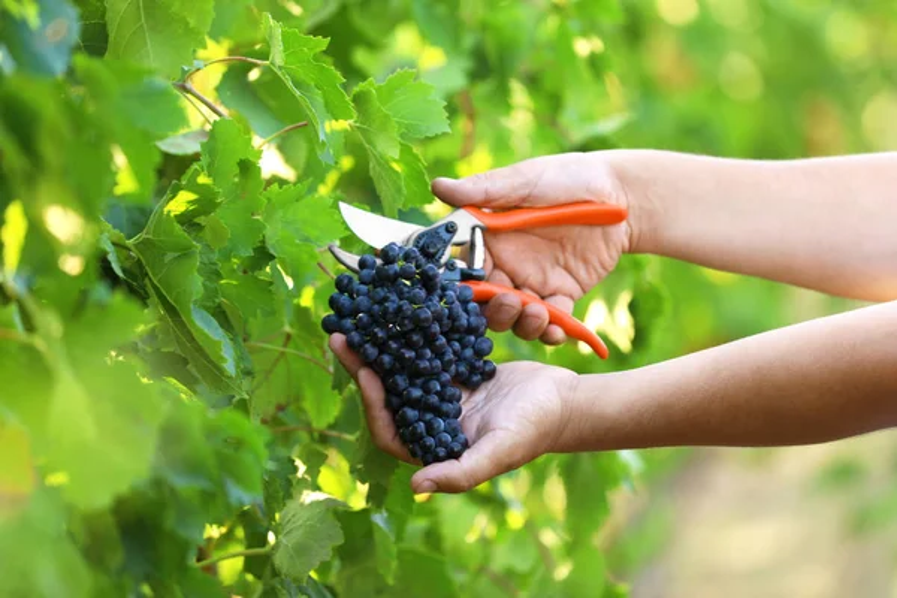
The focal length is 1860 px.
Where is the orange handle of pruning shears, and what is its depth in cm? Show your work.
Position in the image: (550, 216)
Opposite edges: (462, 208), (625, 213)
Apparent span = sqrt((625 - 462)^2 + (213 - 208)^2) = 163 px
Real span: about 12.3 cm
Distance from the camera = focal length * real span / apparent span = 1860 * 12.3 / 163 = 140.4 cm
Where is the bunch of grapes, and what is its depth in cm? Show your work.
Position in the image: (414, 344)
Opposite edges: (380, 251), (461, 455)
Apparent span = sqrt((461 - 380)^2 + (455 - 251)^2) = 219 px
Real span: about 14.1 cm
Distance from the camera = focal length * real span / apparent span = 1860 * 14.1 / 219 = 119.8 cm
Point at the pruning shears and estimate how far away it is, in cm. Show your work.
Position in the image: (473, 247)
Opposite edges: (350, 229), (622, 220)
Apparent span = sqrt((622 - 350)^2 + (229 - 220)^2) = 272 px
Real span: about 19.5 cm
Distance from the camera = focal length * real span / apparent span = 1860 * 19.5 / 272 = 133.3 cm
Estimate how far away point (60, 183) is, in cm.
90.6
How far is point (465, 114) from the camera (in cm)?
172.0
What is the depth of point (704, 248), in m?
1.497
